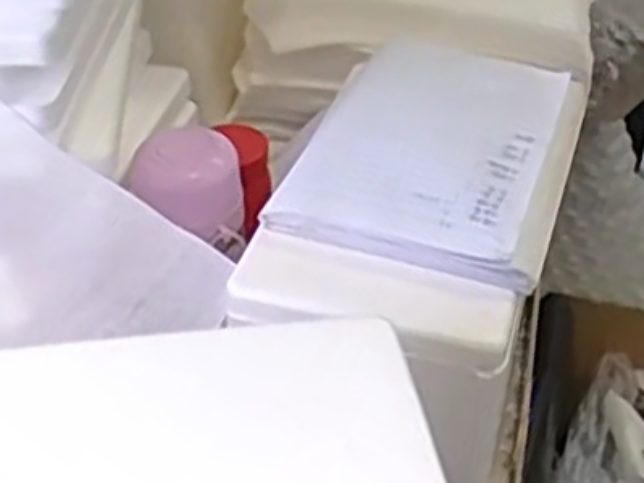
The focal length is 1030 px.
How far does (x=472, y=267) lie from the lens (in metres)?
0.529

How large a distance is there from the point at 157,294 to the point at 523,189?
211 millimetres

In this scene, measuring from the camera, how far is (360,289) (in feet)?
1.736

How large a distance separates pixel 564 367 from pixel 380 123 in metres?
0.783

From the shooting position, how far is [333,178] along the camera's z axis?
569 mm

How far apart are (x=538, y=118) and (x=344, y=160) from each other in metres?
0.131

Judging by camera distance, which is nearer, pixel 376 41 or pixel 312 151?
pixel 312 151

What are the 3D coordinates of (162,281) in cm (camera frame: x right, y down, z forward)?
(-8.5, 2.1, 57.3)

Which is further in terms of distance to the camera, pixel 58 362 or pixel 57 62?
pixel 57 62

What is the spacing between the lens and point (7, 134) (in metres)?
0.527

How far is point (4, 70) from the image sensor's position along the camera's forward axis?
515 millimetres

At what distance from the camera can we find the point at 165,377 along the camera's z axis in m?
0.443

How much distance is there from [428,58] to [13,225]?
10.83 inches

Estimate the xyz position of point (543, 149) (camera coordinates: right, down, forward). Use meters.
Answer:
(0.132, -0.055, 0.608)

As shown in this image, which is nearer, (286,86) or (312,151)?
(312,151)

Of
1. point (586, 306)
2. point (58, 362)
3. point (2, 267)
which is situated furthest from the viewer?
point (586, 306)

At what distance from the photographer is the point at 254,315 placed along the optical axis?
531 mm

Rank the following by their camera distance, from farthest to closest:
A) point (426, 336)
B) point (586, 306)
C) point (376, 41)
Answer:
point (586, 306) → point (376, 41) → point (426, 336)

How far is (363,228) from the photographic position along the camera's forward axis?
548mm

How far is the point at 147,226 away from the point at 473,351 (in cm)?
18.3

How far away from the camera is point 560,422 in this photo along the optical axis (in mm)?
1246

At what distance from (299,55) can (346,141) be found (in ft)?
0.765

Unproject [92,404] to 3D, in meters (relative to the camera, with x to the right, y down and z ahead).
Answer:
(-0.091, 0.065, 0.434)
